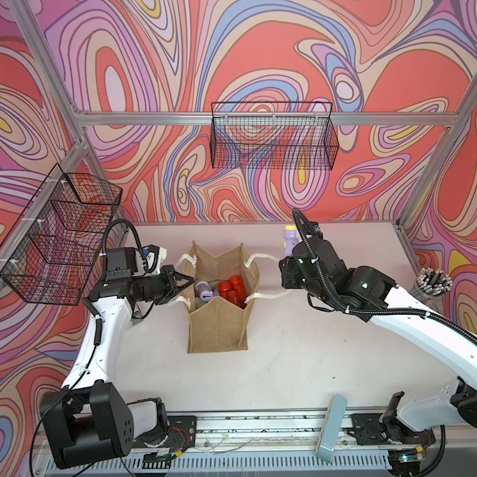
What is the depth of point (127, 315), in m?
0.554
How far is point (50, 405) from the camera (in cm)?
38.9
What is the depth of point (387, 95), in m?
0.877
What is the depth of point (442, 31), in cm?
76.6
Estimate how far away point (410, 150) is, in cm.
101.1
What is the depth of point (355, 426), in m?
0.753
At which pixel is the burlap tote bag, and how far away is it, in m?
(222, 325), 0.813 m
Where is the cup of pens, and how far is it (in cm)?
(433, 281), 86.4 cm
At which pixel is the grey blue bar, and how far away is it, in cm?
(338, 402), 77.3 cm
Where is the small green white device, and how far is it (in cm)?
(132, 322), 91.5 cm
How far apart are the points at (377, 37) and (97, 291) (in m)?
0.927
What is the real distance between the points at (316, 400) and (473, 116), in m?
0.954
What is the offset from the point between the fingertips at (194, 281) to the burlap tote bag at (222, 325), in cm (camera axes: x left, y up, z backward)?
-7.3, -12.7, -2.4
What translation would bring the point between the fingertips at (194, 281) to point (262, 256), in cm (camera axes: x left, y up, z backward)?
-18.5, 6.5, -3.6
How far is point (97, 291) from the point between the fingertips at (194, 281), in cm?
26.7
